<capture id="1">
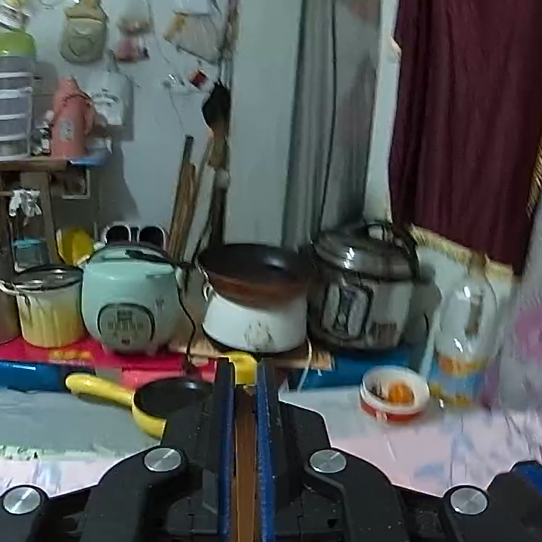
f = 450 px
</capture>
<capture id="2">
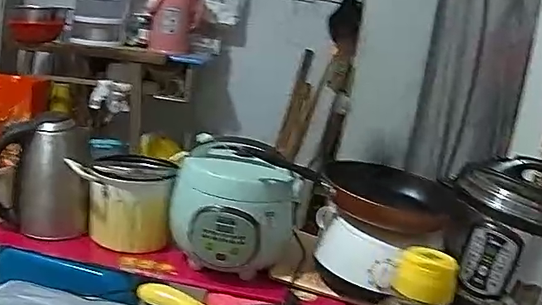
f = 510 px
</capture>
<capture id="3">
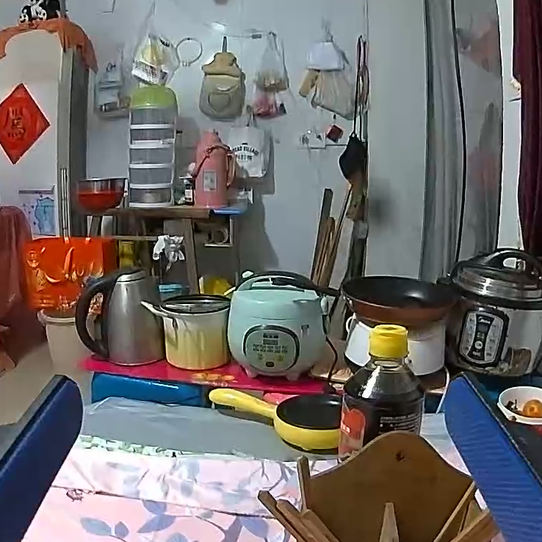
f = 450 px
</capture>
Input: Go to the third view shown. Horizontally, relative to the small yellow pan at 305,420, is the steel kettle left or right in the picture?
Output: Left.
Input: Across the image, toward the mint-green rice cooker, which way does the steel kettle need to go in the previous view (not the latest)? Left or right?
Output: Right.
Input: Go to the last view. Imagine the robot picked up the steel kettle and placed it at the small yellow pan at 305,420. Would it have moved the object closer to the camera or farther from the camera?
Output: Closer.
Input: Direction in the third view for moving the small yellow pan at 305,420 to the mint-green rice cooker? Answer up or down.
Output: Up.
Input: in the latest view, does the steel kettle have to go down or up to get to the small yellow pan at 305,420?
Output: Down.
